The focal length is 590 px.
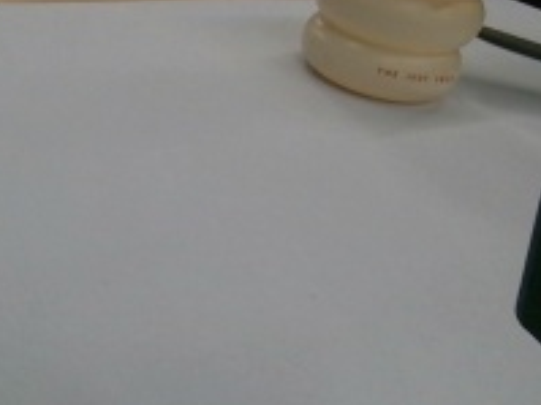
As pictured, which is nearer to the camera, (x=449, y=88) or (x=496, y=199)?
(x=496, y=199)

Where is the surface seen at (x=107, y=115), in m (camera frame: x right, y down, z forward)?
(-0.084, -0.045, 0.292)

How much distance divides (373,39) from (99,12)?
0.640 feet

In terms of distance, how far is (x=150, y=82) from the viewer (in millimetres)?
337

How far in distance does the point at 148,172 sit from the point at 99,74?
0.340ft

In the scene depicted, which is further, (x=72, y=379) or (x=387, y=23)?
(x=387, y=23)

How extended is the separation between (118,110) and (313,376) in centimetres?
17.8

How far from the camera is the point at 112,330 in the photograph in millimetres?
178

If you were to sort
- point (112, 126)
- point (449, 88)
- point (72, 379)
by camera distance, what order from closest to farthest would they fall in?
point (72, 379), point (112, 126), point (449, 88)

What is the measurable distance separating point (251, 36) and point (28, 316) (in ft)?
1.03

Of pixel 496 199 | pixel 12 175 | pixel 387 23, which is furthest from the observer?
pixel 387 23

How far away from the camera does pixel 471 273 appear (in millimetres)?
257

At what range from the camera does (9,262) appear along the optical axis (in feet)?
0.62

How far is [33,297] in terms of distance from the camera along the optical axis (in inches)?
7.09

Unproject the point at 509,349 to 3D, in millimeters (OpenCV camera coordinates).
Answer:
(81, 51, 223)

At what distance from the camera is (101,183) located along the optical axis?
0.24m

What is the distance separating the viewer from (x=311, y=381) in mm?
185

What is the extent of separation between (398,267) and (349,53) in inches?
6.73

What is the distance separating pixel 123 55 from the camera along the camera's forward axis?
14.16 inches

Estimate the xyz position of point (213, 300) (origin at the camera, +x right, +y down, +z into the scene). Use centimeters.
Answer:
(-2.0, 3.3, 20.2)

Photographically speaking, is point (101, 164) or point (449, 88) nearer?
point (101, 164)

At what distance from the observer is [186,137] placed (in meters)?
0.29

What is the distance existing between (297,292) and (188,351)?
53 millimetres
